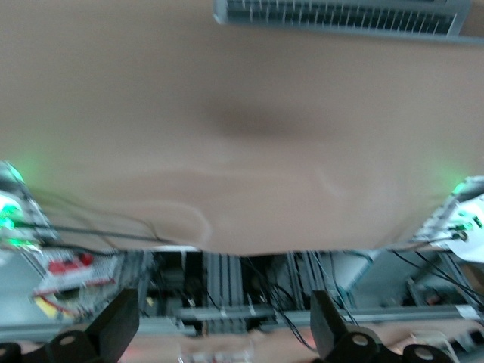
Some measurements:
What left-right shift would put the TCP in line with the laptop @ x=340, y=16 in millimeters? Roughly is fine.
Right by 122 millimetres.

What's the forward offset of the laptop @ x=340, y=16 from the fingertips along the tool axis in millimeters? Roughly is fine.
195 millimetres.

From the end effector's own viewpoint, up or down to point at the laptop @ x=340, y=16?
Up.

